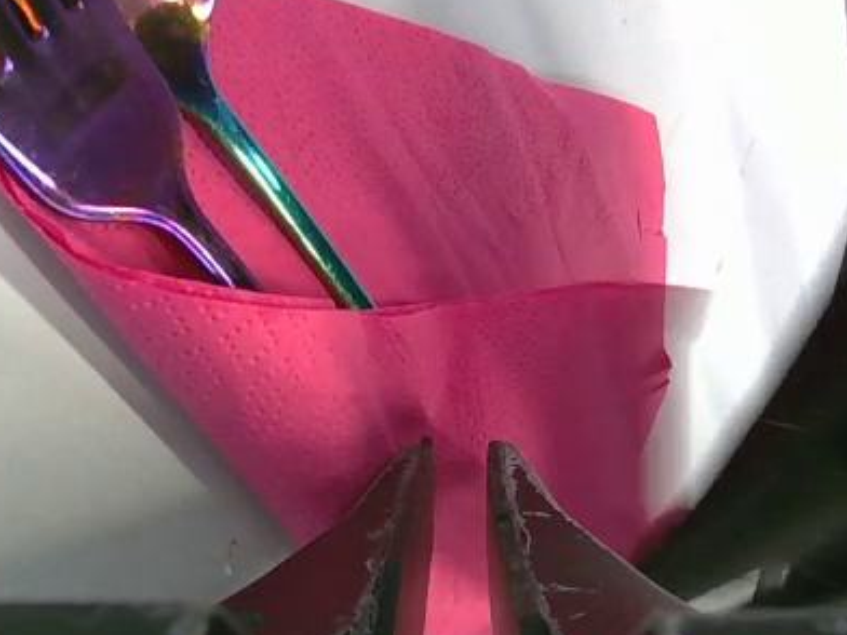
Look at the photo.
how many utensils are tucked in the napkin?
There are two utensils in it.
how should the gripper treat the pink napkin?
pinch gently, it can tear
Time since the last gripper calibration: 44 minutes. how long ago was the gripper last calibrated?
44 minutes ago
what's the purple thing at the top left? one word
fork
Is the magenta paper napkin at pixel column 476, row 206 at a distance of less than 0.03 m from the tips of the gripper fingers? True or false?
false
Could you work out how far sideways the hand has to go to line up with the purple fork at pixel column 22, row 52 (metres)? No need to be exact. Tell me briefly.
Roughly 0.05 m left.
